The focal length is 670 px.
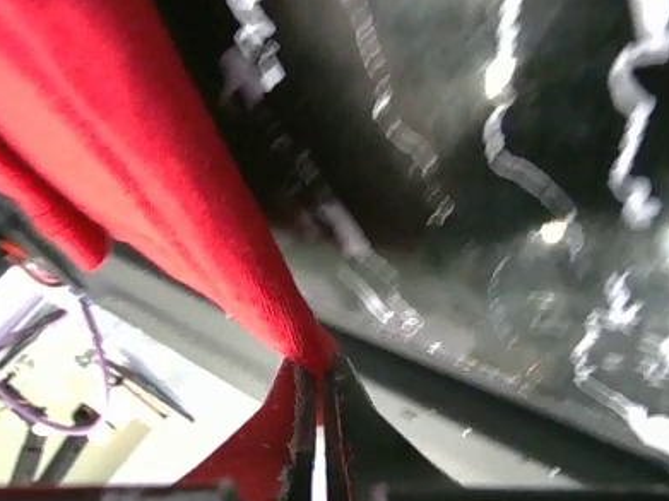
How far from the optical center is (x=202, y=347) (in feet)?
1.18

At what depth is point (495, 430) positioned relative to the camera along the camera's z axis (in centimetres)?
17.5

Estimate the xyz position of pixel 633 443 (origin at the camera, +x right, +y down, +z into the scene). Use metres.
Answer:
(0.059, 0.038, 0.131)

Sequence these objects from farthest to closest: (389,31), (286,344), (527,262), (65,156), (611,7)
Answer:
(65,156)
(286,344)
(527,262)
(389,31)
(611,7)

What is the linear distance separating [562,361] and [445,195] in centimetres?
4.3

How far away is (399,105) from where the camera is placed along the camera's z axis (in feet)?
0.30

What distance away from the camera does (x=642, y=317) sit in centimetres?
9.6

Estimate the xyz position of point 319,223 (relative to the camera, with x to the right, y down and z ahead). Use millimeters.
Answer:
(-3, -6, 141)

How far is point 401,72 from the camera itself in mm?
88

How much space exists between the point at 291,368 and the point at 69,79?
6.5cm

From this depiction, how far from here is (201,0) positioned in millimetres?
104

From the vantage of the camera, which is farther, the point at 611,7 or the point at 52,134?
the point at 52,134

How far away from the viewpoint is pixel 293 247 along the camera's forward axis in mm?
163

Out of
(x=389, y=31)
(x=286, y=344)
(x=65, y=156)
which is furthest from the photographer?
(x=65, y=156)

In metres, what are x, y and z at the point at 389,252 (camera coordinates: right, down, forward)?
(0.011, 0.000, 0.132)

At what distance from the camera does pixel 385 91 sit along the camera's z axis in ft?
0.30

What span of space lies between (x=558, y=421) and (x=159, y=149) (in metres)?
0.10

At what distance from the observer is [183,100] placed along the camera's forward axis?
4.47 inches

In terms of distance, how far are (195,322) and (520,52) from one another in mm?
264

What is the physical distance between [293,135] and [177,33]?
0.03 meters

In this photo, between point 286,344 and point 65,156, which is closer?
point 286,344

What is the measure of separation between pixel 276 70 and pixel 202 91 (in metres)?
0.03

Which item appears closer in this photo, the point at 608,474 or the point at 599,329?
the point at 599,329
